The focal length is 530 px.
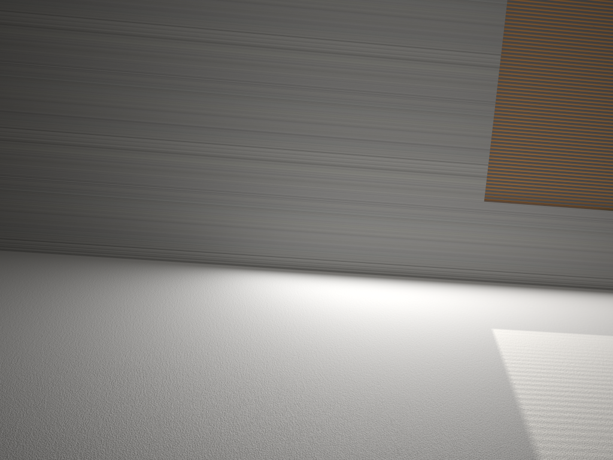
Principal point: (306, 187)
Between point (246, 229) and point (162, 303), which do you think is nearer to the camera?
point (162, 303)

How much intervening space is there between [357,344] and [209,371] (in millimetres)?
844

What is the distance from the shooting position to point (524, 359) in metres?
2.84

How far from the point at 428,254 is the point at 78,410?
298 cm

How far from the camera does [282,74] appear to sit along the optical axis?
13.5ft

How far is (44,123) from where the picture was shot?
4.06 meters

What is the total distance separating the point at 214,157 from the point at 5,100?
5.35 ft

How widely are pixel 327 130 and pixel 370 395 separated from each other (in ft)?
7.55

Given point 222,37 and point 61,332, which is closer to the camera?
point 61,332

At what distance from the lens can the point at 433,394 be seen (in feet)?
7.77

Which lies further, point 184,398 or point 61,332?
point 61,332

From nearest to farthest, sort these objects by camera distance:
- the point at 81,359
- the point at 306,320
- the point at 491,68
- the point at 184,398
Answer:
the point at 184,398
the point at 81,359
the point at 306,320
the point at 491,68

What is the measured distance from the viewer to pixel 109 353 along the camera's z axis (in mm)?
2518

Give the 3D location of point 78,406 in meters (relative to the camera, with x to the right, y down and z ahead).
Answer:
(-0.88, 0.85, 2.04)

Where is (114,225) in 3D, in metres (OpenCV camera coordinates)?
(-1.52, 0.30, 4.18)

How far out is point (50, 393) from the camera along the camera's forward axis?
2121 millimetres

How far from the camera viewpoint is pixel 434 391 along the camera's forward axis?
7.87ft

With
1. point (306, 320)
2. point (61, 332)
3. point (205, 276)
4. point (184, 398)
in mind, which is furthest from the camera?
point (205, 276)

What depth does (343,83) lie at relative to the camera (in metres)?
4.13

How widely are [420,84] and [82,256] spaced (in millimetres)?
2996

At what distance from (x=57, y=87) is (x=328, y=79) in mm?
2082

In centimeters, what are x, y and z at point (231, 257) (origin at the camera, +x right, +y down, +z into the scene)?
(-60, 56, 425)

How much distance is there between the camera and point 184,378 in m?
2.34
